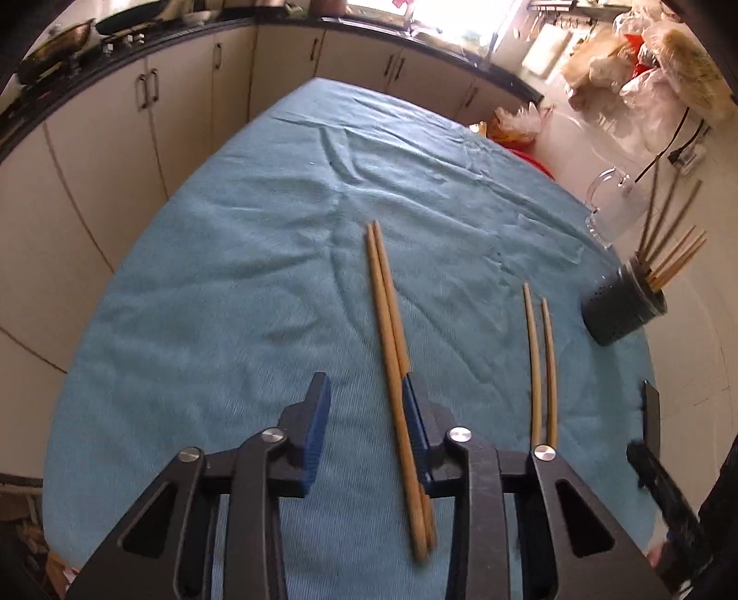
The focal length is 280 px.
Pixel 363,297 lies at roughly 19 cm from the camera.
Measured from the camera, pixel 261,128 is 26 cm away.
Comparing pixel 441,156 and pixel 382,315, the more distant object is pixel 441,156.
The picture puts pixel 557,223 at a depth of 36 cm.
